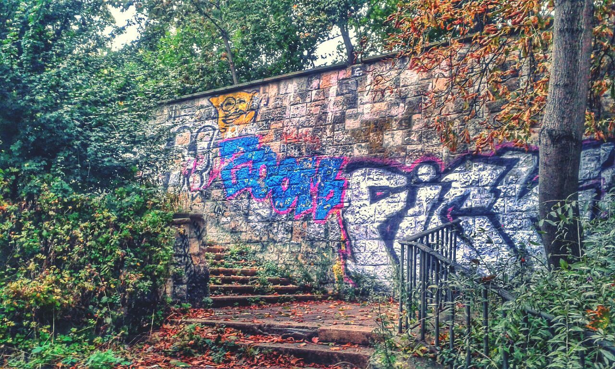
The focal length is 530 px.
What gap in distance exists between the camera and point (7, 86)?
6.61 meters

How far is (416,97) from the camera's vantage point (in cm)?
805

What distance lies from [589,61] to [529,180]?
9.46 feet

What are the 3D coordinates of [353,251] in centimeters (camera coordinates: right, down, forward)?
(73, 105, 834)

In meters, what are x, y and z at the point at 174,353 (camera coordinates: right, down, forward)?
(-1.42, 1.80, 5.65)

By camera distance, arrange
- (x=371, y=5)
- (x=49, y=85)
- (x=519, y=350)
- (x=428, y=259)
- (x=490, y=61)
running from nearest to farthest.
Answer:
(x=519, y=350)
(x=428, y=259)
(x=490, y=61)
(x=49, y=85)
(x=371, y=5)

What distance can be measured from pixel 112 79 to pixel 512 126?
5776 millimetres

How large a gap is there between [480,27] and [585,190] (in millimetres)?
3333

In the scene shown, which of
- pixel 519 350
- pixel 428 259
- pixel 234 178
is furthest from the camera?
pixel 234 178

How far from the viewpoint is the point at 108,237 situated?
6.34 meters

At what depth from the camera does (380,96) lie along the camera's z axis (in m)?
8.36

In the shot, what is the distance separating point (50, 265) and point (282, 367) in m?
3.03

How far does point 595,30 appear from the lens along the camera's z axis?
5.52 meters

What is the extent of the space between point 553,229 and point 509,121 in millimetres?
1843

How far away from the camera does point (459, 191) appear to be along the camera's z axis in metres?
7.50

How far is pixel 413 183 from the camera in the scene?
788cm

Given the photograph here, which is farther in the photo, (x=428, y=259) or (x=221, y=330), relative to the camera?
(x=221, y=330)

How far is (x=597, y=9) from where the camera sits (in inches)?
219

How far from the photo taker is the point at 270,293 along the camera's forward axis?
833 cm

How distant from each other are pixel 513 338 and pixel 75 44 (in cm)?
703

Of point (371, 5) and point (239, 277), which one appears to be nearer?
point (239, 277)

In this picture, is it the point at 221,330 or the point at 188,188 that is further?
the point at 188,188

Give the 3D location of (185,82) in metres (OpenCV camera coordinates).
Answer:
(-3.13, -2.61, 13.58)
